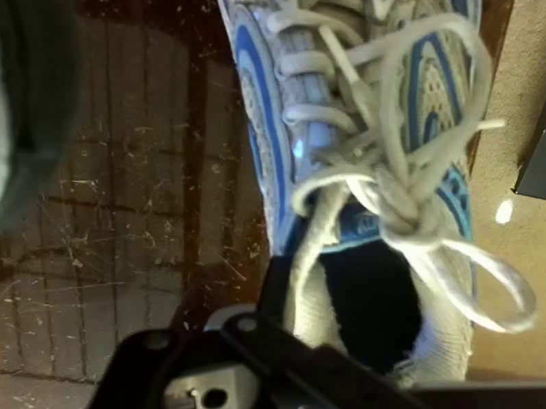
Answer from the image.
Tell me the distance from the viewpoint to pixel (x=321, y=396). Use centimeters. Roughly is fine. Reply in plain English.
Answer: The camera sees pixel (x=321, y=396) at a depth of 8 cm.
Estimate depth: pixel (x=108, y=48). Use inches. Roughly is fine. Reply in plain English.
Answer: Measured from the camera, pixel (x=108, y=48) is 10 in away.
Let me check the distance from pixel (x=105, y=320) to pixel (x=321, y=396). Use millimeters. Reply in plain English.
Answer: The actual distance between pixel (x=105, y=320) and pixel (x=321, y=396) is close to 244 mm.
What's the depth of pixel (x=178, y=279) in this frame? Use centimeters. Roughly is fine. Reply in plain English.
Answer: The distance between the lens and pixel (x=178, y=279) is 29 cm.
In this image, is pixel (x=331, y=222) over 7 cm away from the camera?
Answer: yes
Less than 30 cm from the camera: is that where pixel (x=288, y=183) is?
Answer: yes
